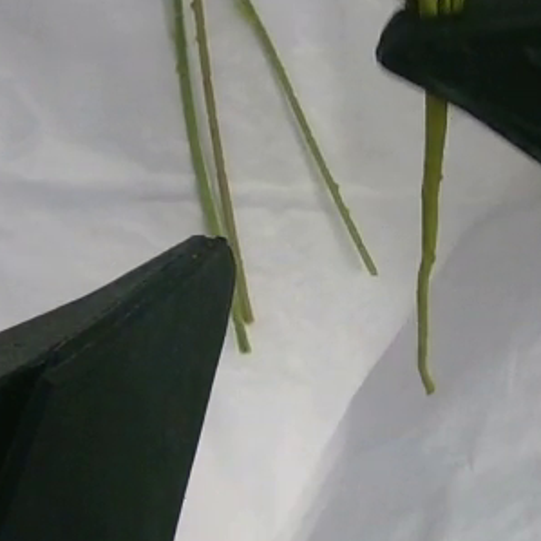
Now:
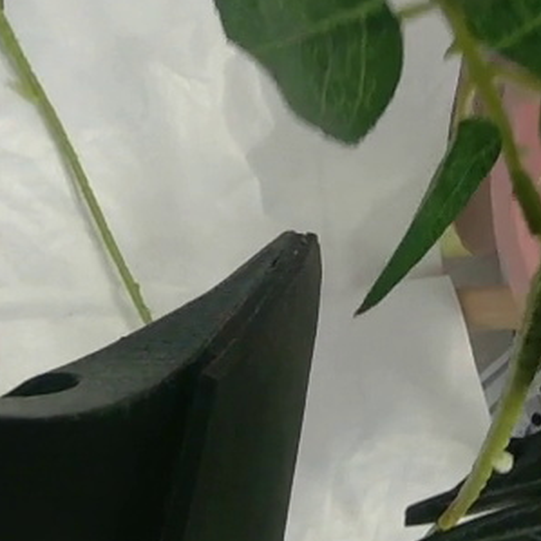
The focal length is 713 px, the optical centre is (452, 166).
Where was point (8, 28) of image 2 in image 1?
out of view
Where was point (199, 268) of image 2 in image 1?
[392, 174]
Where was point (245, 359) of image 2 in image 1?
on the gripper
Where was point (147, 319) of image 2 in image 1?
[348, 215]
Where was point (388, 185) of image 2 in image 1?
out of view
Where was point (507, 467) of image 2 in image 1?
out of view
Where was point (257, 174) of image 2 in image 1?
hidden
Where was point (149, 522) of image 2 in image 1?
on the gripper
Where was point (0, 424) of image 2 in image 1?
on the gripper
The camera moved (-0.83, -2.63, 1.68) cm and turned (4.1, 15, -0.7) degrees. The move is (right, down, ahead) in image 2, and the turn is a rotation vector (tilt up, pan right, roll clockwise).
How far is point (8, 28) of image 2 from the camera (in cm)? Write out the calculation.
Match in image 1: out of view, so can't triangulate
Estimated depth ≈ 36.1 cm
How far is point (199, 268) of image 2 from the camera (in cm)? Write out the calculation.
Match in image 1: (392, 174)
Lens distortion: small
Corrected for the turn = (392, 174) rotated by (-4.1, -15, 0.7) degrees = (194, 225)
Disparity in y = 225 - 268 = -43 px
Pixels from centre = 225 - 166 = 59 px
Depth = (focal length · move down - pixels from centre · move ahead) / disparity = (713 · (-2.63) - 59 · 1.68) / (-43) = (-1875.19 - 99.12) / (-43) = -1974.31 / (-43) = 45.9 cm
